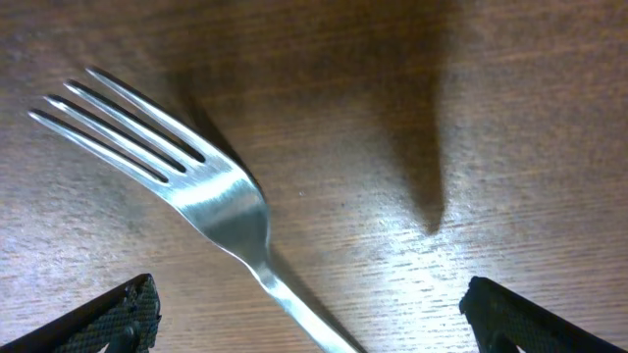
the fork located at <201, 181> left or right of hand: left
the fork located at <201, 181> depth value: 3.8 inches
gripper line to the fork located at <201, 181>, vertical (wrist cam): up 1.2 inches
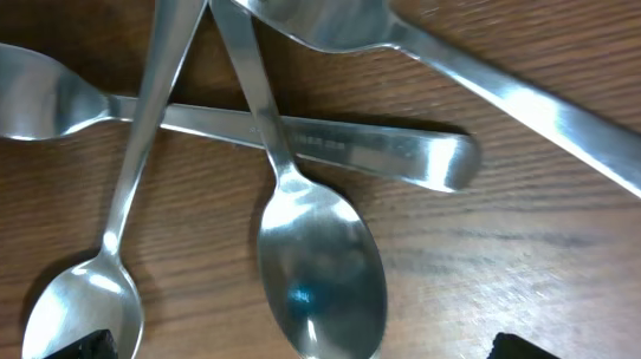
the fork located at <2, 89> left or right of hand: left
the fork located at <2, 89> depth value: 4.9 inches
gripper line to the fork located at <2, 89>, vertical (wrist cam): up 2.2 inches
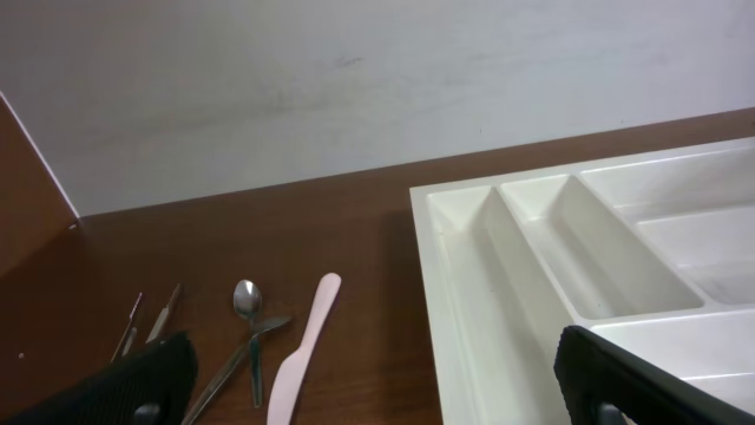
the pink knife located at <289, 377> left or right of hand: left
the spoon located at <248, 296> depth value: 14.5 inches
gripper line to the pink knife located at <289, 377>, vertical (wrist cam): down 6.9 inches
